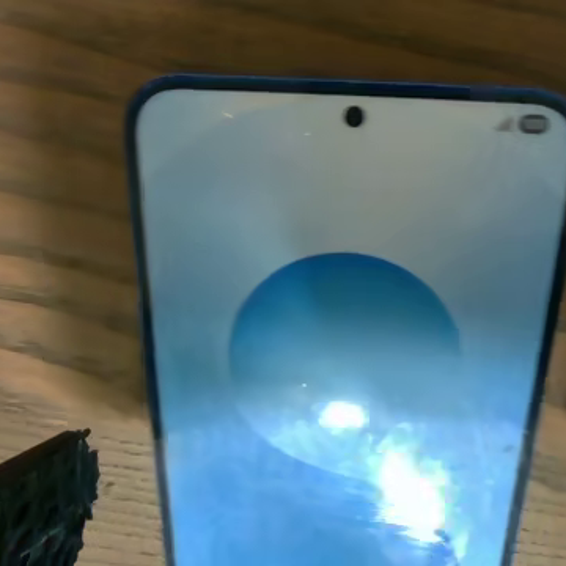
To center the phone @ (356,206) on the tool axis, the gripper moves 2 millimeters right and 46 millimeters up.
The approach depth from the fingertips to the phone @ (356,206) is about 12 millimeters.
